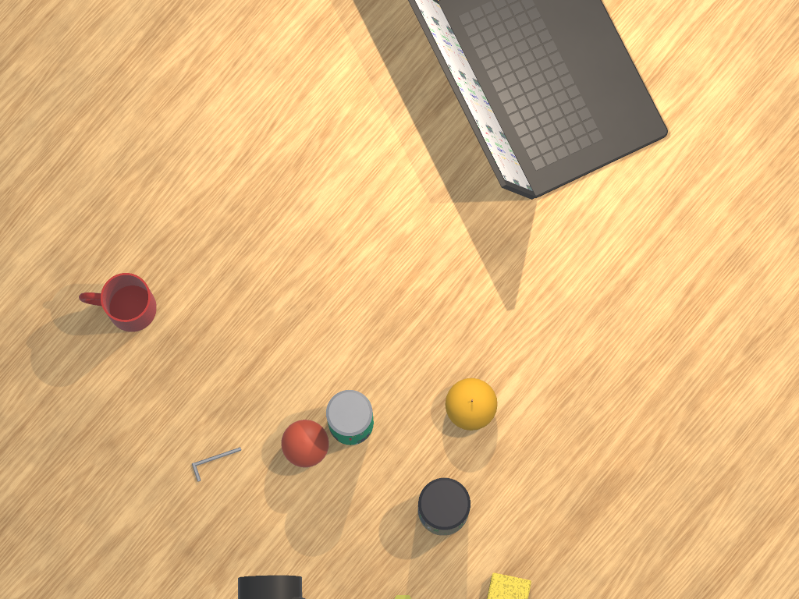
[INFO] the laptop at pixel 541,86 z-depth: 12.2 ft.
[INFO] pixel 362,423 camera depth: 11.6 ft.
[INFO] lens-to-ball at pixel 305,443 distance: 11.7 ft.
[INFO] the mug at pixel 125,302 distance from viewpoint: 12.1 ft.
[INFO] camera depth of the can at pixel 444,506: 11.5 ft.
